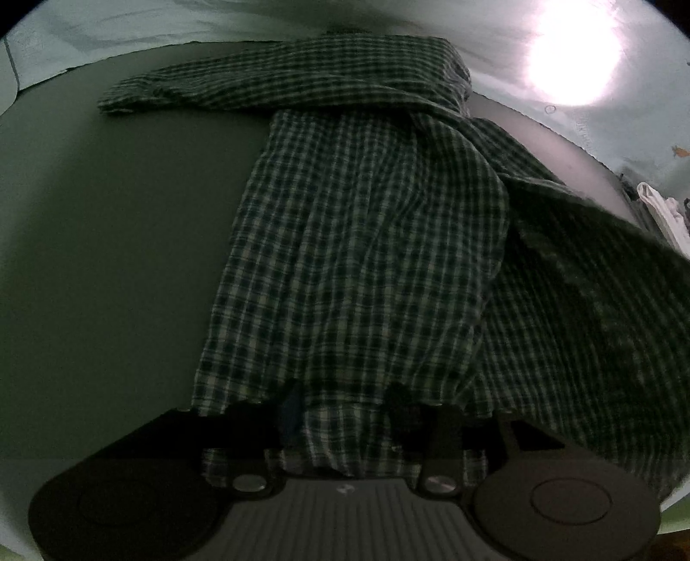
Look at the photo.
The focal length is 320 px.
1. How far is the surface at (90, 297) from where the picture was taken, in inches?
approximately 5.8 inches
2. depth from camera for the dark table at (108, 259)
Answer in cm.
approximately 16.1 centimeters
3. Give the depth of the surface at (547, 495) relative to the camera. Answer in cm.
approximately 4.8 centimeters
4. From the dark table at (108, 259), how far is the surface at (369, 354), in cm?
approximately 16.6 centimeters
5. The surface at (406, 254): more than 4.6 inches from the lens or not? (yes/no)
yes
